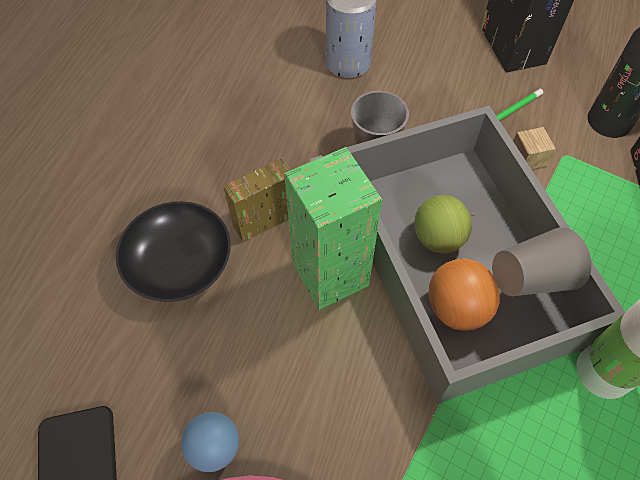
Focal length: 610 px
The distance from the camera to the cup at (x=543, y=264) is 61 centimetres.
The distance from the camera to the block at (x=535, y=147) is 78 centimetres.
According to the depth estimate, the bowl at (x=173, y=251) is 74 centimetres from the camera.
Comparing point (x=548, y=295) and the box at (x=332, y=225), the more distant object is point (x=548, y=295).
